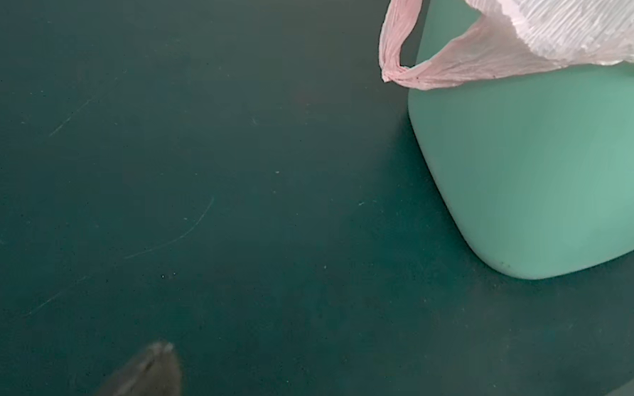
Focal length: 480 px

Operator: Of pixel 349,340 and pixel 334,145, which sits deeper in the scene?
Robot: pixel 334,145
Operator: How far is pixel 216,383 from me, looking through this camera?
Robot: 27.7 cm
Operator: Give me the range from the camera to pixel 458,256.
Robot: 31.9 cm
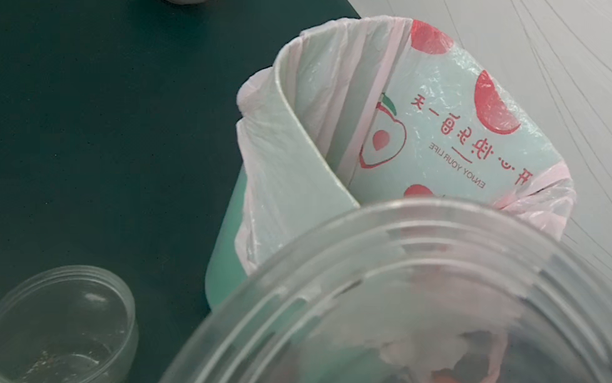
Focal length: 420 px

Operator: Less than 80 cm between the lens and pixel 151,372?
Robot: yes
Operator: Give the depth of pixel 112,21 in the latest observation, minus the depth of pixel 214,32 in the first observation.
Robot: 19.7 cm
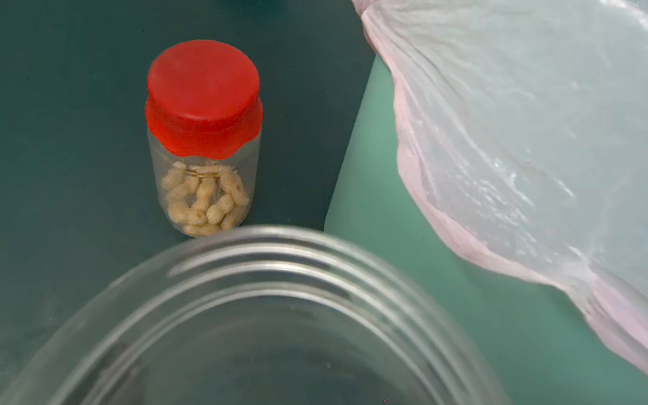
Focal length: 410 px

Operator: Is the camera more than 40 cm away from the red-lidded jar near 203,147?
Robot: no
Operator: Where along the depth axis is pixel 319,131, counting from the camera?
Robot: 41.3 cm
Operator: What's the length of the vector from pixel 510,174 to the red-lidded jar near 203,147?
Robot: 16.1 cm
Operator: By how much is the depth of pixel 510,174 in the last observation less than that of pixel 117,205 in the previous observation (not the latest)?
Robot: 35.2 cm
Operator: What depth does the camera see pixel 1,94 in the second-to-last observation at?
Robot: 50.6 cm
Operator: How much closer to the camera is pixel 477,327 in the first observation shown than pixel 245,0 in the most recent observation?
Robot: 19.5 cm
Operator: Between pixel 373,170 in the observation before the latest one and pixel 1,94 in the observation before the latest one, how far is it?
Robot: 36.7 cm
